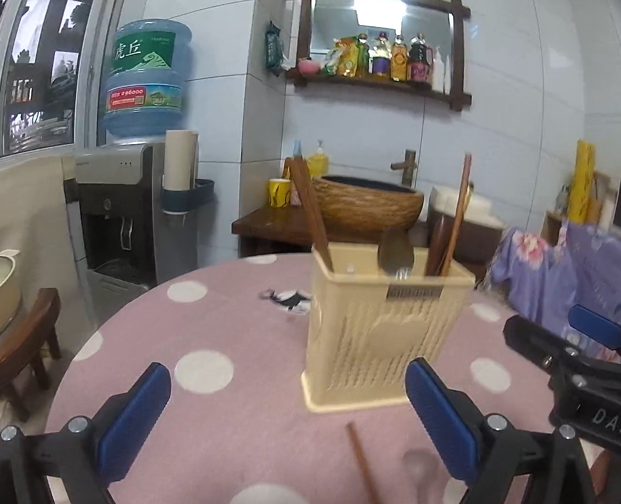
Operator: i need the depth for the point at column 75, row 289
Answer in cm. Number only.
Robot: 76.8
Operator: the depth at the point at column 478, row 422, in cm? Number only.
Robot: 6.4
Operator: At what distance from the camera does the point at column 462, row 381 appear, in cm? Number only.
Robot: 31.7
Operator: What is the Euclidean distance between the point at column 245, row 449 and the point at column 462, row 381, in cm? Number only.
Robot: 28.0
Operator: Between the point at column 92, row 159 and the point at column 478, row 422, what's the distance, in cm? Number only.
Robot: 96.1
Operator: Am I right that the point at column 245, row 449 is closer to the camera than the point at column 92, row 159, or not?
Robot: Yes
